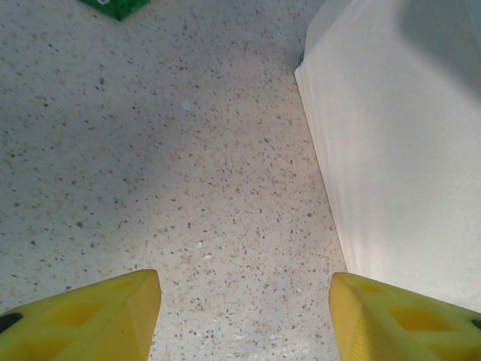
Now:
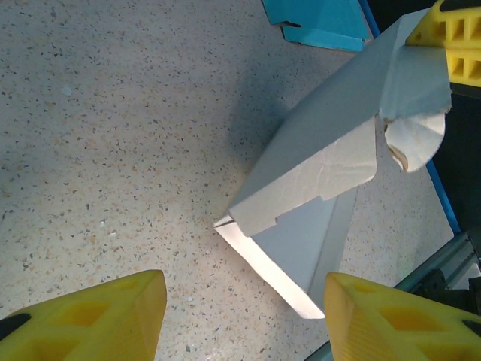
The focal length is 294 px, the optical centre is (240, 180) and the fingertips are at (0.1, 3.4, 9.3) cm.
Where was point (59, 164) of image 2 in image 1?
[170, 179]
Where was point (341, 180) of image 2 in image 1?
out of view
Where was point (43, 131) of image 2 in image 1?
[160, 146]
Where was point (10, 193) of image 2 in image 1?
[127, 205]
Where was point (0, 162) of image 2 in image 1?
[122, 174]
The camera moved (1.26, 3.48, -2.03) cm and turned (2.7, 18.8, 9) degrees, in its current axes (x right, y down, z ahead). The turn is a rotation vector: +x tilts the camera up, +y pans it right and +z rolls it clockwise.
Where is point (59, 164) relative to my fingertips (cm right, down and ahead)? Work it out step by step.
Match in image 1: (170, 179)
Lens distortion: small
Corrected for the turn = (170, 179) rotated by (-2.7, -18.8, -9) degrees = (57, 215)
Parallax in y = 215 - 164 = 51 px
Pixels from centre = 215 - 180 = 35 px
Depth = (focal length × move down - pixels from centre × move ahead) / parallax = (294 × 3.48 - 35 × (-2.03)) / 51 = (1023.12 - (-71.05)) / 51 = 1094.17 / 51 = 21.5 cm
Right of the camera = (x - centre x) × depth / focal length = (59 - 240) × 21.5 / 294 = -13.2 cm
Down from the camera = (y - centre y) × depth / focal length = (164 - 180) × 21.5 / 294 = -1.2 cm
From the fingertips = (right, down, depth) - fingertips = (-13.2, -1.2, 21.5) - (0.1, 3.4, 9.3) = (-13.3, -4.6, 12.2) cm
Between the fingers? no
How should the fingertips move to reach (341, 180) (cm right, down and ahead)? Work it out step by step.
Match in image 1: out of view, so can't triangulate
Depth ≈ 17.1 cm
Right of the camera = (x - centre x) × depth / focal length = (341 - 240) × 17.1 / 294 = 5.9 cm
Down from the camera = (y - centre y) × depth / focal length = (180 - 180) × 17.1 / 294 = 0.0 cm
From the fingertips = (right, down, depth) - fingertips = (5.9, 0.0, 17.1) - (0.1, 3.4, 9.3) = (5.8, -3.4, 7.8) cm
Between the fingers? no
